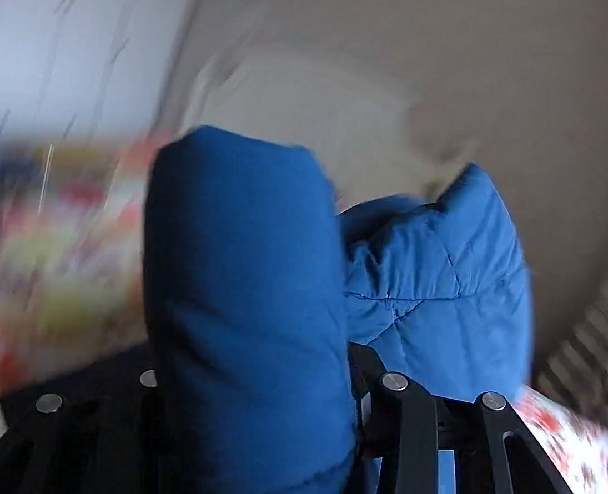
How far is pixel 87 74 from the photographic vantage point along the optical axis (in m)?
1.544

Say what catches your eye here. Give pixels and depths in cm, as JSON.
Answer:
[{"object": "blue quilted jacket", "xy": [250, 308], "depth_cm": 7.1}]

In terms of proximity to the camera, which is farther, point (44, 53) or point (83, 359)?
point (44, 53)

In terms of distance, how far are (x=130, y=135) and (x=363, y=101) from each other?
1574mm

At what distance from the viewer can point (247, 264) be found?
0.072m

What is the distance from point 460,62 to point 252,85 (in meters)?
1.020

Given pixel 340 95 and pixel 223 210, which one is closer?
pixel 223 210

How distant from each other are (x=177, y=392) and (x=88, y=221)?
42.8 cm

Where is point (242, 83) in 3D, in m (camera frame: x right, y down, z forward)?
(-0.304, -0.860, 1.629)

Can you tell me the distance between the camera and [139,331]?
324 millimetres

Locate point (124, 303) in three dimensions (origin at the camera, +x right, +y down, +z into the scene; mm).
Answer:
(-199, 66, 341)

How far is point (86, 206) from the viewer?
42.4cm

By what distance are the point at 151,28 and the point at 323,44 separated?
3.880 ft

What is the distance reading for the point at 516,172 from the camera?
106.4 cm

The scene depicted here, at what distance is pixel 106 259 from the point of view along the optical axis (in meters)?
0.357

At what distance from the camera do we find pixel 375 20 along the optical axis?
1261 millimetres

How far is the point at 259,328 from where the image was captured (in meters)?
0.071

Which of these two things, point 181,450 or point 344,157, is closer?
point 181,450
